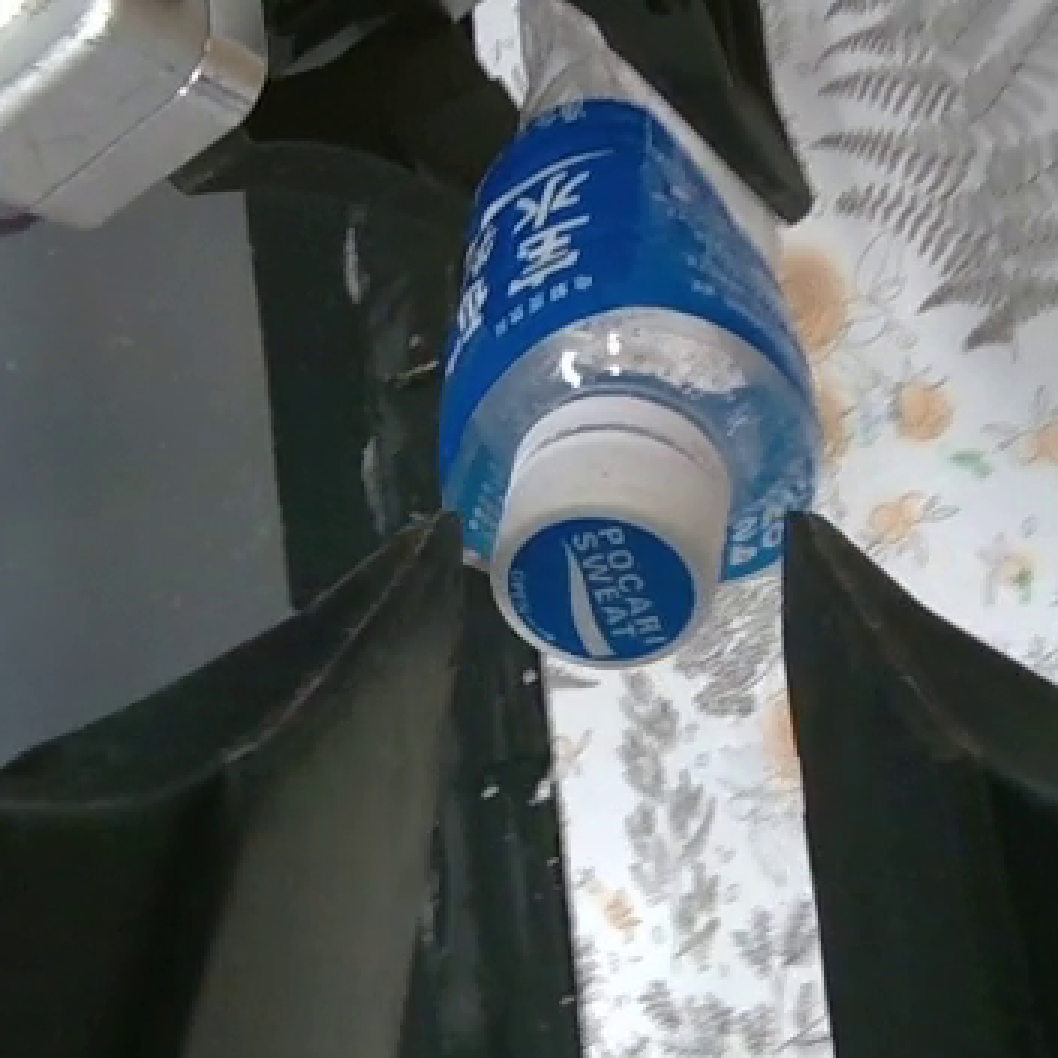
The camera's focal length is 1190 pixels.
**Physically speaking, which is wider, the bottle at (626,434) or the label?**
The bottle

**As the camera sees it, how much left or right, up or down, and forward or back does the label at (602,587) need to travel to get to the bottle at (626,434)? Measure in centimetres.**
Right 0.3 cm, up 1.9 cm, forward 0.5 cm

